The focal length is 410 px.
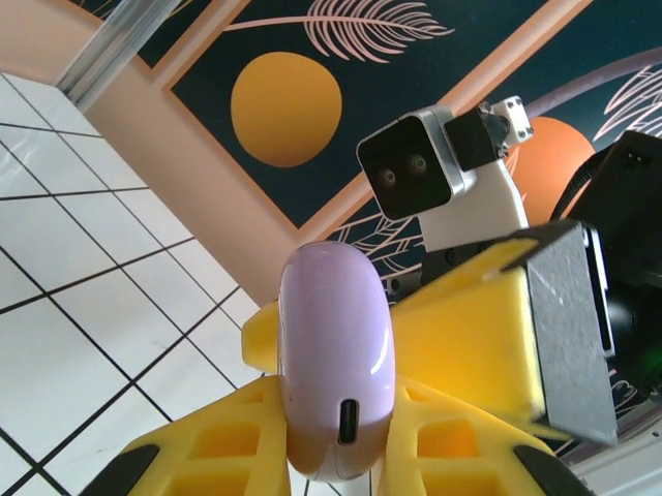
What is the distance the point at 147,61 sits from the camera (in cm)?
65.3

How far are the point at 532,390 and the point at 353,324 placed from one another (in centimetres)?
5.1

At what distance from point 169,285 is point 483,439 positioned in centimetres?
46.4

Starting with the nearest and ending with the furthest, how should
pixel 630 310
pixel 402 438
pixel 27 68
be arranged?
1. pixel 402 438
2. pixel 630 310
3. pixel 27 68

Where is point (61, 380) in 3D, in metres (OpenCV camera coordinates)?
(-0.191, 0.093, 0.290)

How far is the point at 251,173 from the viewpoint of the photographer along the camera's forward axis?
669 mm

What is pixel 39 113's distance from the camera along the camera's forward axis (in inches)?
20.13

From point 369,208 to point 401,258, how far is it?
98 mm

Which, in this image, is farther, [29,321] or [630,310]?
[29,321]

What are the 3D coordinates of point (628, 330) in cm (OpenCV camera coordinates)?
(15.9, 4.3, 21.6)

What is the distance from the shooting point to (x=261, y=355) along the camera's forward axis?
15.7 centimetres

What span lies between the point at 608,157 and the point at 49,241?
433 millimetres

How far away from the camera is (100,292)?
38.1cm

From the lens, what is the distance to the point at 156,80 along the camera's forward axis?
656 millimetres

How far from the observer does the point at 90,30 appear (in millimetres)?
604

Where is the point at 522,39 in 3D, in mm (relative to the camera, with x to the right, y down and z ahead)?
(285, -310, 595)

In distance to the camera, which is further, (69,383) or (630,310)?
(69,383)

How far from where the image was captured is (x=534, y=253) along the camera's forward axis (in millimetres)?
105

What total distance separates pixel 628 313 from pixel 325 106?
525 mm

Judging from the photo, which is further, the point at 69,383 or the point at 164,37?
the point at 164,37

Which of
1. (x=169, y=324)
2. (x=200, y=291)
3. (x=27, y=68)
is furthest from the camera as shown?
(x=27, y=68)

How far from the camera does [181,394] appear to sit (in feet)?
1.22

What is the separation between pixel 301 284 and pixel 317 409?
0.070 feet
